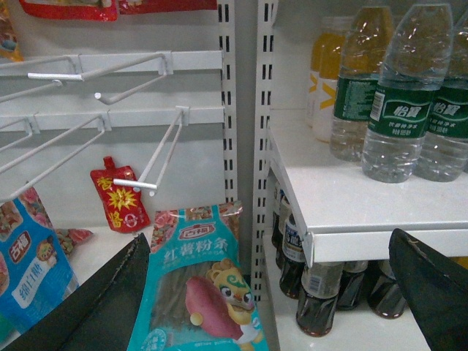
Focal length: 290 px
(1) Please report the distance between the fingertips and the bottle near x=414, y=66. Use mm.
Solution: 306 mm
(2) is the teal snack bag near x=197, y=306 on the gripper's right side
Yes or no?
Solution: no
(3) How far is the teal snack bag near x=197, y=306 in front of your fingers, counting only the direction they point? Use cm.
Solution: 21.0 cm
